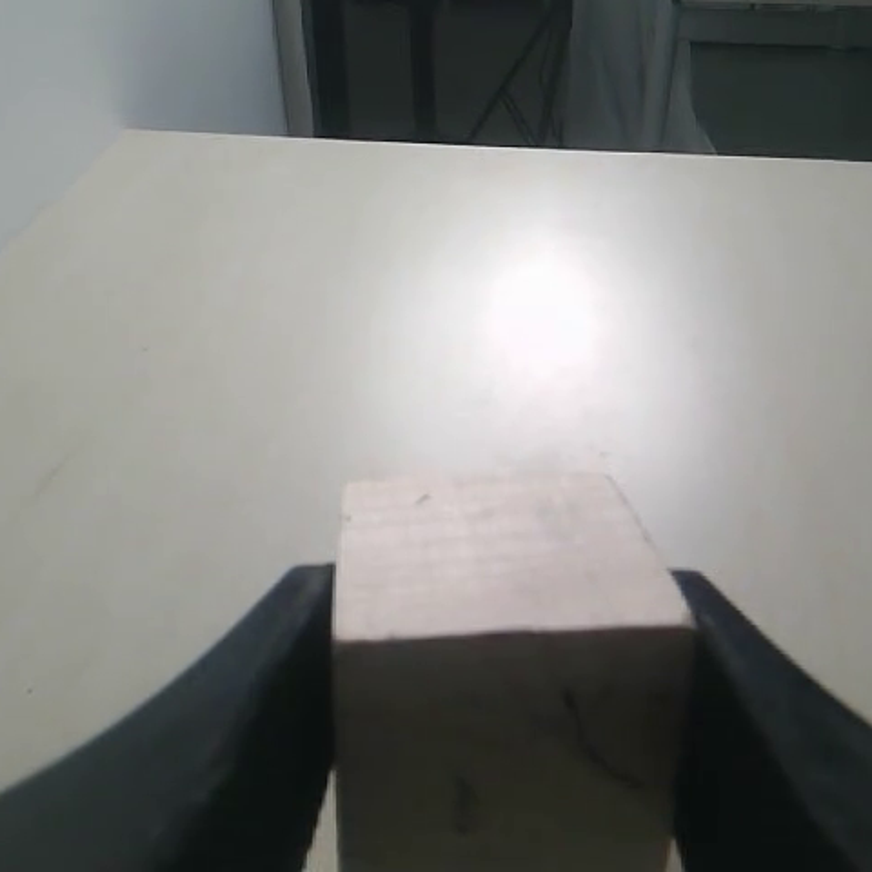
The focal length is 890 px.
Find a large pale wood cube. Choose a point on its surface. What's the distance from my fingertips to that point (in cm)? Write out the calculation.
Where the fingertips would meet: pixel (508, 634), depth ≈ 12.0 cm
Large pale wood cube: pixel (513, 627), depth ≈ 9.7 cm
Forward = object depth - fingertip depth = 9.7 - 12.0 = -2.3 cm
Right of the fingertips ≈ 0.0 cm
Down from the fingertips ≈ -0.7 cm
Straight-line distance = sqrt(forward^2 + right^2 + down^2) = sqrt((-2.3)^2 + 0.0^2 + (-0.7)^2) = 2.4 cm
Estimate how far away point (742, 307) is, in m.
0.611
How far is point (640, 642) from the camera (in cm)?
9.8
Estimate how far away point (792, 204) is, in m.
0.749
